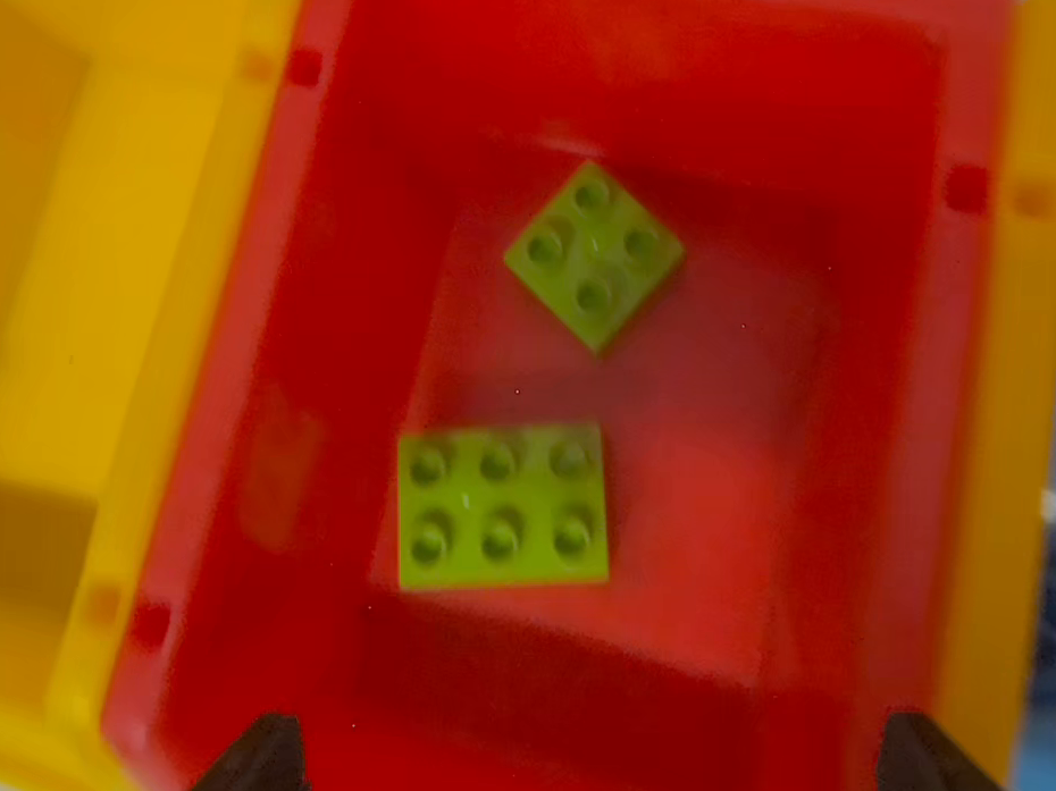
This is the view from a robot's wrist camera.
the lime green lego seen at (596, 254) width across: 32 millimetres.
estimated 3D distance, the red container seen at (596, 760) to the lime green lego seen at (596, 254): 112 millimetres.
the red container seen at (596, 760) depth: 180 millimetres.
measured depth of the lime green lego seen at (596, 254): 182 millimetres.
